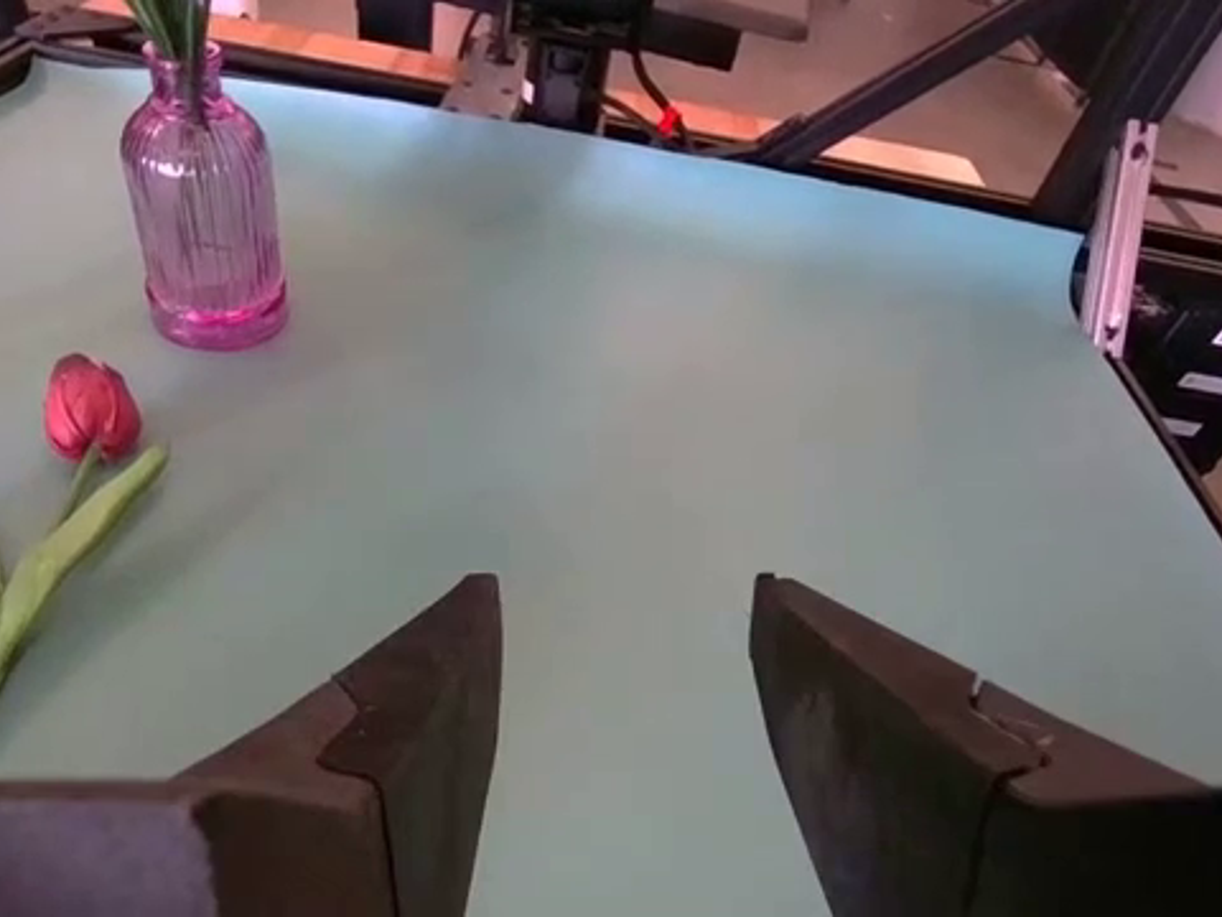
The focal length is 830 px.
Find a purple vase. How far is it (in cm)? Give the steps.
Pixel: (197, 161)
Opposite edges: (181, 72), (227, 346)
Span in pixels = √((227 − 181)² + (346 − 72)²) = 278 px
Real span ≈ 11.7 cm
Depth = focal length × real span / span in pixels = 830 × 11.7 / 278 = 34.9 cm
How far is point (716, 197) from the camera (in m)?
0.56
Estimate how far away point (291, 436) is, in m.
0.36
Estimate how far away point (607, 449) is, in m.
0.38
